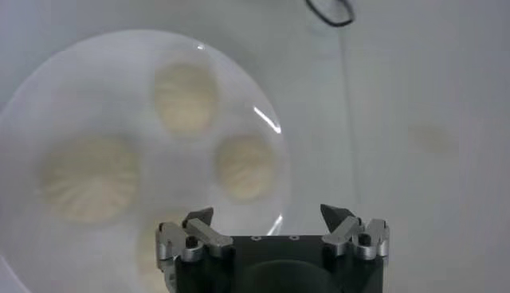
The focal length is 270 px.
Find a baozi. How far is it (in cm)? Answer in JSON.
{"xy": [245, 165], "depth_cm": 34.5}
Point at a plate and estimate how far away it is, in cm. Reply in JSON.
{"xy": [96, 87], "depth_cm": 26.0}
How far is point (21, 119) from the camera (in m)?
0.229
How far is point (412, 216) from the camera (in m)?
0.421
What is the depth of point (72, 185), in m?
0.244
